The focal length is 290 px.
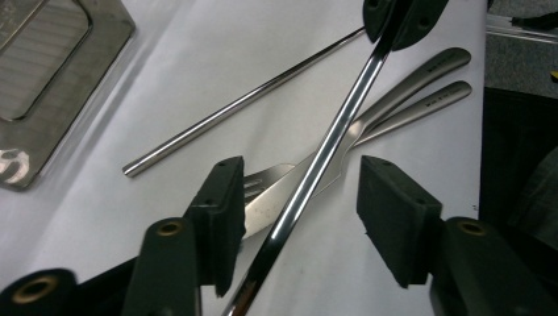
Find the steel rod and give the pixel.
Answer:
[329, 149]

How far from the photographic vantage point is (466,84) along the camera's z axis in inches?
7.59

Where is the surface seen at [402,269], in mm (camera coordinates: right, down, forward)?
(32, 29, 75)

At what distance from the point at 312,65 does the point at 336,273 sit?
0.466 ft

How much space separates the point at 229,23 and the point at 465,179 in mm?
204

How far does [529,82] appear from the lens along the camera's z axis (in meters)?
0.874

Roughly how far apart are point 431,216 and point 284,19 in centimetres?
20.6

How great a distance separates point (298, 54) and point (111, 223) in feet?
0.557

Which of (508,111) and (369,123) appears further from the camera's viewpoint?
(508,111)

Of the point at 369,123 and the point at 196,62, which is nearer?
the point at 369,123

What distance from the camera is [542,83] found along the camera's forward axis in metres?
0.870

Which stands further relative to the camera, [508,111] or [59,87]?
[508,111]

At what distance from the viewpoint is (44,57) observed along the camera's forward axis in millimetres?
166

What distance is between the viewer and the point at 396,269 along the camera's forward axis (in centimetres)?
7.7

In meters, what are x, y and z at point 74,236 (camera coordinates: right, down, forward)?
(-0.122, 0.047, 0.169)

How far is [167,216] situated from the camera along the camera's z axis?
0.173m

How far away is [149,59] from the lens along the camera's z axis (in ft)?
0.717

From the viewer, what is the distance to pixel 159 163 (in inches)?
7.29
